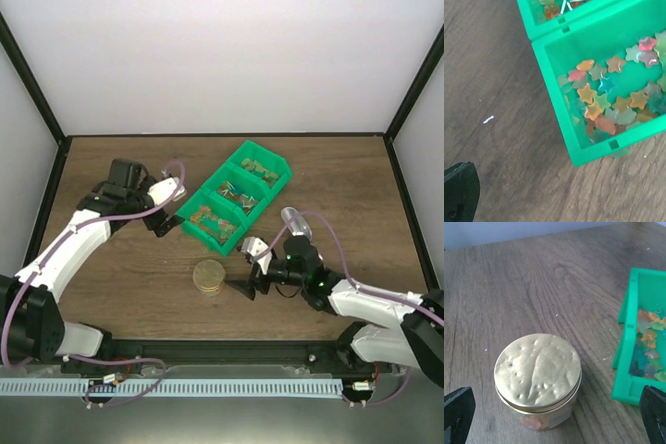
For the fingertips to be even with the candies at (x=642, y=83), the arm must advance 0.182 m.
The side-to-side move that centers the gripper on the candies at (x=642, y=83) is 0.053 m right.
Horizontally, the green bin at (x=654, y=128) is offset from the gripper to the right.
